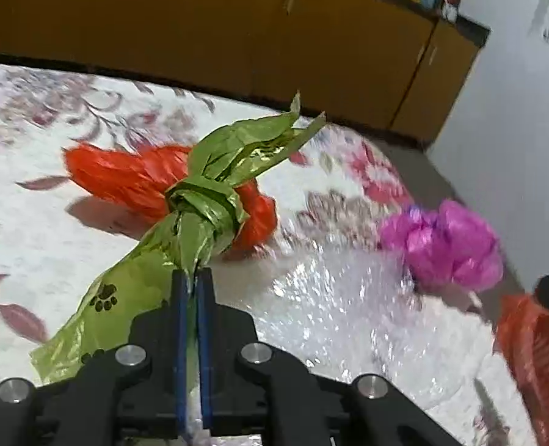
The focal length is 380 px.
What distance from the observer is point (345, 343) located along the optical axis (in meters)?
0.230

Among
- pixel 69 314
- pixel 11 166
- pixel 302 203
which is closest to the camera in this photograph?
pixel 69 314

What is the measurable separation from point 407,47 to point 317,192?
1.670m

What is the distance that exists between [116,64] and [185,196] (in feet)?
5.127

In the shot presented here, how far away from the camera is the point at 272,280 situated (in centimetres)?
24.9

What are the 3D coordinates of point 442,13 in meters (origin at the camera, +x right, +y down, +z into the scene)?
(1.034, -1.131, 1.757)

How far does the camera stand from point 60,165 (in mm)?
248

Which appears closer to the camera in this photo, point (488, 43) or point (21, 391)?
point (21, 391)

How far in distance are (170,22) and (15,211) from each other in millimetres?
1421

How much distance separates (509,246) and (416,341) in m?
1.677

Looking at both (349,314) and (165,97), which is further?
(165,97)

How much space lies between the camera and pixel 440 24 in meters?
1.589

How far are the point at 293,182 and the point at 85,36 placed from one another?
1417mm

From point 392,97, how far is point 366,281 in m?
1.792

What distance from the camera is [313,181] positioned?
363 mm

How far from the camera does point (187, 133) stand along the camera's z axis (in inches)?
13.70

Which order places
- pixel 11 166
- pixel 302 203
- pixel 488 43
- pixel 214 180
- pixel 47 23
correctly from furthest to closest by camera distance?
pixel 488 43 → pixel 47 23 → pixel 302 203 → pixel 11 166 → pixel 214 180

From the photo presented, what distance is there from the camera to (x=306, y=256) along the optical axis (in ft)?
0.918

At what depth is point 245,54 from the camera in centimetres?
152.2

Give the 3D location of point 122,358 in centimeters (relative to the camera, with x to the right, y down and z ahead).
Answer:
(-3.1, 3.0, 7.2)

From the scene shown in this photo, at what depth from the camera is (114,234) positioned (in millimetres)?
223

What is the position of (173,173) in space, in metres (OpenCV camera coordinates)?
(-0.061, -0.030, 0.221)

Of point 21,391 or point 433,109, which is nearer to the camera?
point 21,391
